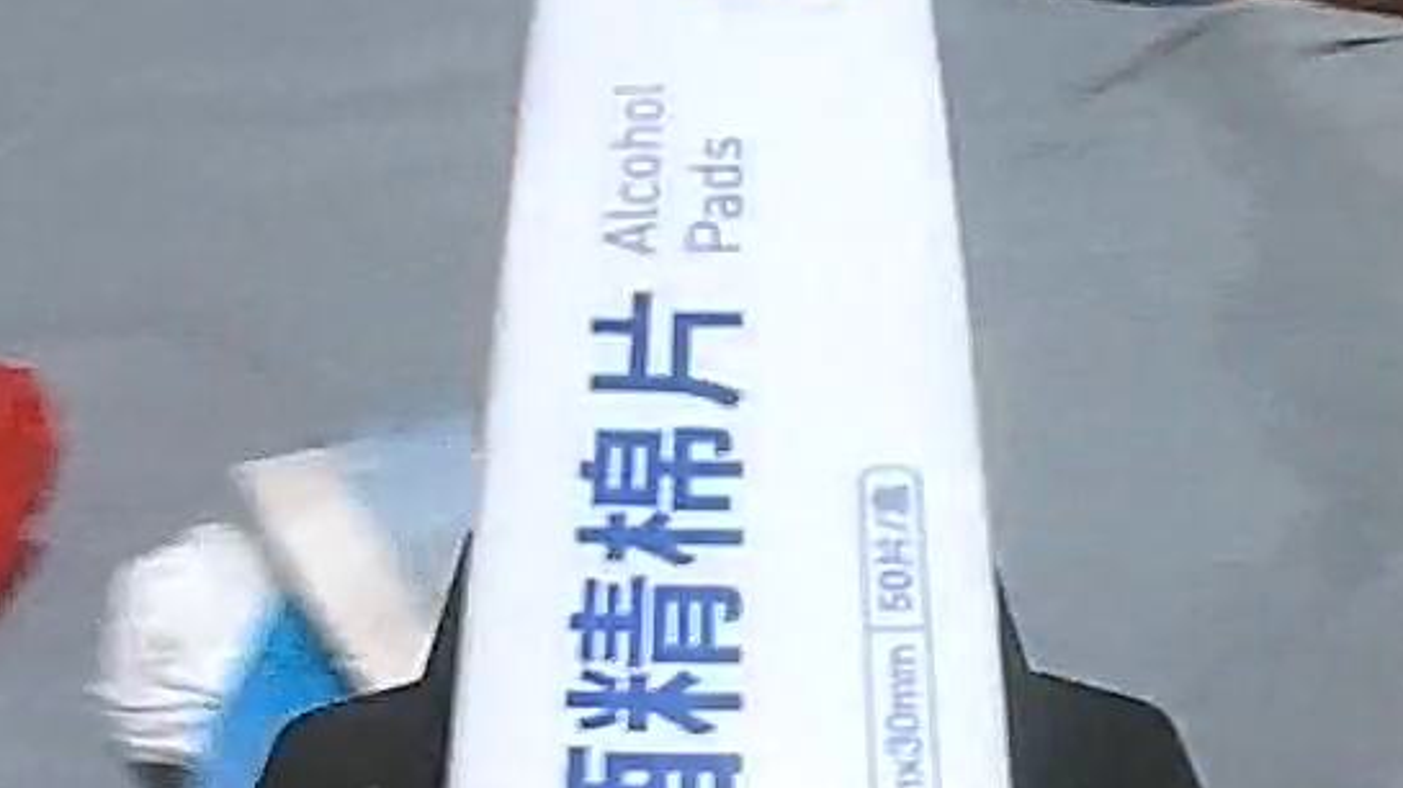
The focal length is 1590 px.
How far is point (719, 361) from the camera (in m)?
0.096
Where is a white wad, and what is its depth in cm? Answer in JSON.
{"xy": [181, 637], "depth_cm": 30.9}
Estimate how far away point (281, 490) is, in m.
0.315
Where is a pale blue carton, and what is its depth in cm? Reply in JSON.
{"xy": [356, 560], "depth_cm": 30.8}
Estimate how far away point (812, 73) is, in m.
0.112
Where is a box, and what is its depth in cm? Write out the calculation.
Location: (732, 469)
Opposite edges: (480, 487), (987, 487)
Apparent span = 987 - 480 = 507 px
Physical span: about 3.0 cm
Distance from the camera = focal length * physical span / apparent span = 1590 * 3.0 / 507 = 9.4 cm
